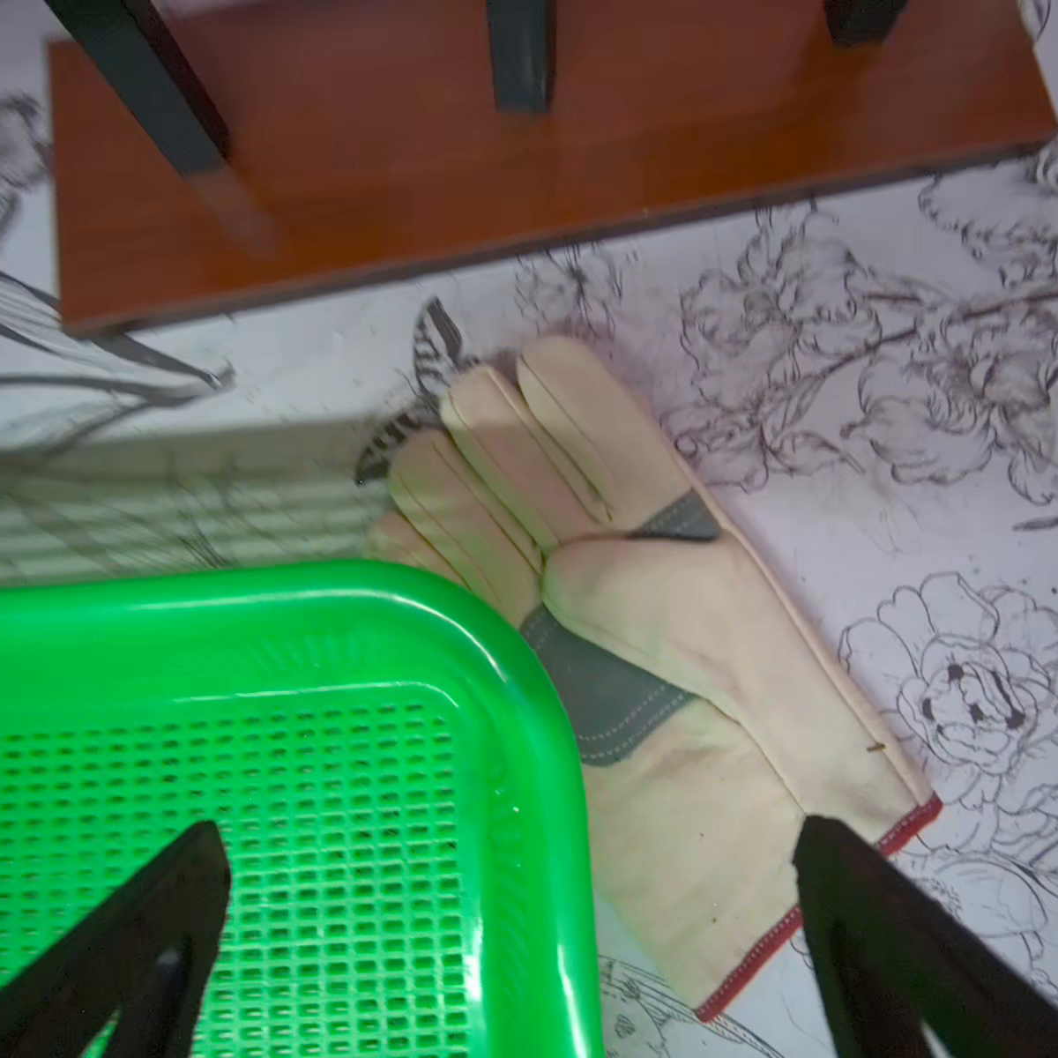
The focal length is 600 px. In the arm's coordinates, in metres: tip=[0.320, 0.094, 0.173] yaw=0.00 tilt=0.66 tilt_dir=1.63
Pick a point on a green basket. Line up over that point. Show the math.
Green basket: at (562, 779)
Where the gripper would land: (529, 771)
Error right in the picture ≈ 0.009 m
Error up in the picture ≈ -0.002 m
Picture right, in the arm's axes = (cos(yaw), sin(yaw)) = (cos(0.00), sin(0.00)) = (1.000, 0.000)
Picture up, in the arm's axes = (-sin(yaw), cos(yaw)) = (0.000, 1.000)
Move = error right × picture right + error up × picture up = 0.009 × (1.000, 0.000) + (-0.002) × (0.000, 1.000) = (0.009, -0.002) m
Goal = tip + move = (0.320, 0.094) + (0.009, -0.002) = (0.329, 0.092) m
Distance to move = √(0.009² + (-0.002)²) = 0.009 m
Lined up to begin with (within 0.02 m)? 0.009 < 0.02, so yes
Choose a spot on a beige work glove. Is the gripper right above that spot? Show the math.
Beige work glove: at (672, 641)
Where the gripper would land: (529, 771)
Error right in the picture ≈ 0.056 m
Error up in the picture ≈ 0.033 m
Picture right, in the arm's axes = (cos(yaw), sin(yaw)) = (cos(0.00), sin(0.00)) = (1.000, 0.000)
Picture up, in the arm's axes = (-sin(yaw), cos(yaw)) = (0.000, 1.000)
Move = error right × picture right + error up × picture up = 0.056 × (1.000, 0.000) + 0.033 × (0.000, 1.000) = (0.056, 0.033) m
Goal = tip + move = (0.320, 0.094) + (0.056, 0.033) = (0.376, 0.127) m
Distance to move = √(0.056² + 0.033²) = 0.065 m
Lined up (within 0.02 m)? 0.065 ≥ 0.02, so no
